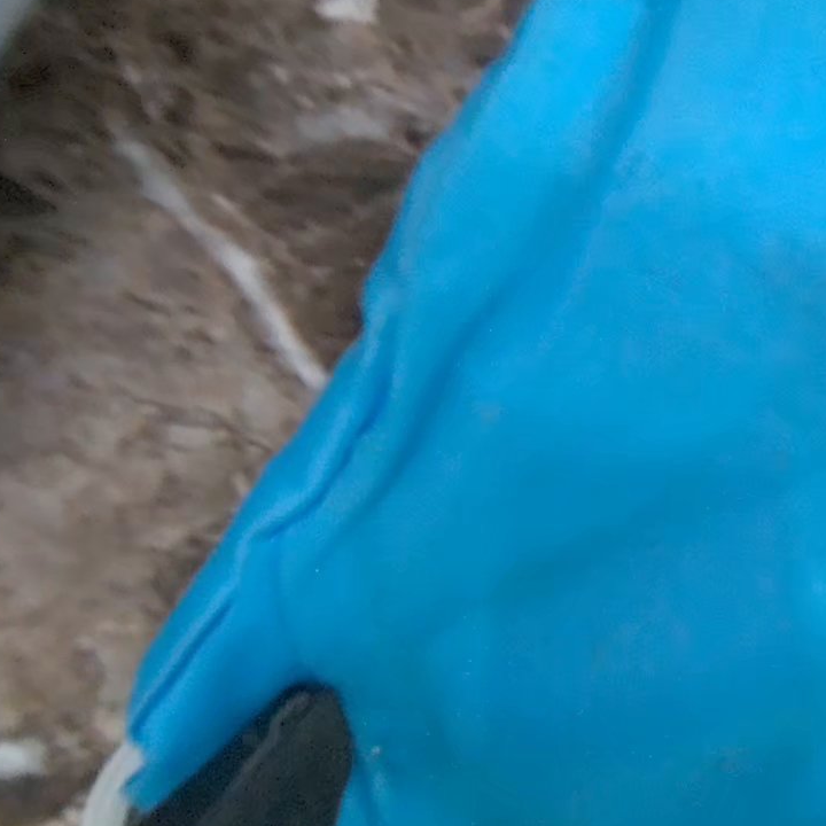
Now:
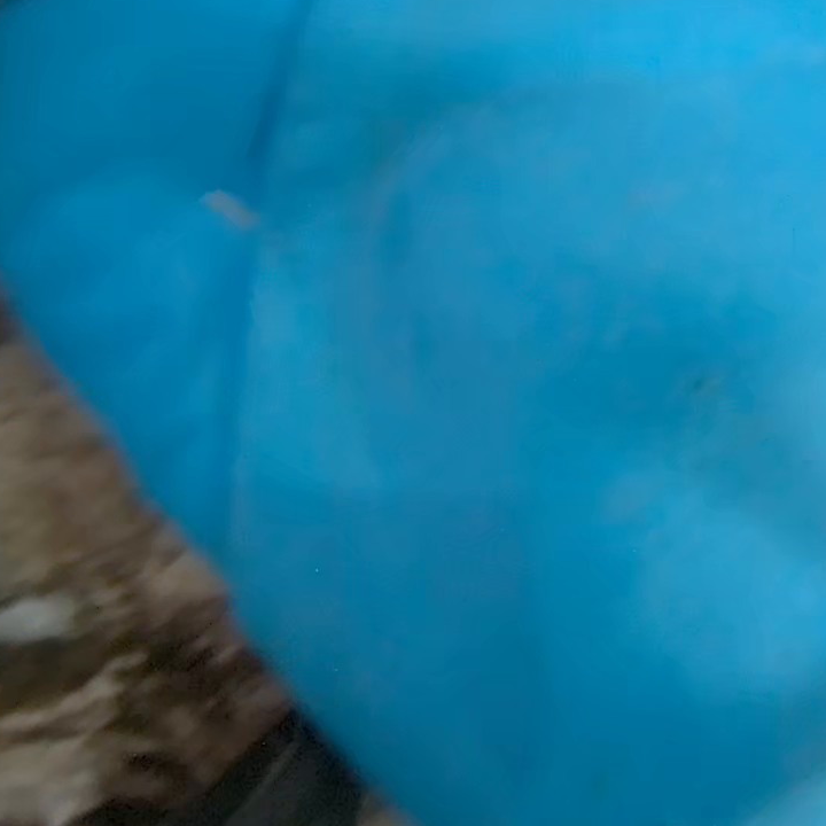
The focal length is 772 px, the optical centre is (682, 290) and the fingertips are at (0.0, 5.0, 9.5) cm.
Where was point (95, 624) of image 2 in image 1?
[62, 764]
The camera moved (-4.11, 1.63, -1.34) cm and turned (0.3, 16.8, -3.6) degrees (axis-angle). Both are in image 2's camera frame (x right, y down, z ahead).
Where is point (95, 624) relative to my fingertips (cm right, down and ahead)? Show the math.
In image 1: (62, 764)
Lens distortion: small
With the camera's turn undone = (62, 764) rotated by (-0.3, -16.8, 3.6) degrees = (-496, 892)
Shift in x = -496 − 95 = -591 px
Pixels from centre = -496 − 682 = -1178 px
Depth = (focal length × move right − pixels from centre × move ahead) ÷ shift = (772 × (-4.11) − (-1178) × (-1.34)) ÷ (-591) = (-3172.92 − 1578.52) ÷ (-591) = -4751.44 ÷ (-591) = 8.0 cm
Right of the camera ≈ -6.1 cm
Down from the camera ≈ 3.3 cm
Offset = (right, down, depth) − fingertips = (-6.1, 3.3, 8.0) − (0.0, 5.0, 9.5) = (-6.1, -1.7, -1.5) cm
Between the fingers? no
